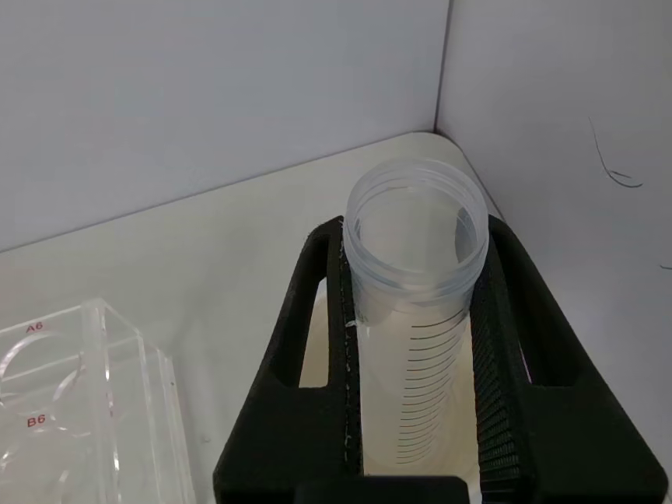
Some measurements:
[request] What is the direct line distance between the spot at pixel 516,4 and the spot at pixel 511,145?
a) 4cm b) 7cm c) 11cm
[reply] b) 7cm
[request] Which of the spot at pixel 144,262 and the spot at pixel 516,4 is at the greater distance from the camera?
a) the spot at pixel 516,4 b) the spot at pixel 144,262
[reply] b) the spot at pixel 144,262
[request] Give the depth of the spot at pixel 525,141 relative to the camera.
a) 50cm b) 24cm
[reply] b) 24cm
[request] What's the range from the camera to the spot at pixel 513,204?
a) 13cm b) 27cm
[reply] b) 27cm
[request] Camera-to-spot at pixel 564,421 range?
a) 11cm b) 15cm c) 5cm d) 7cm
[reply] d) 7cm
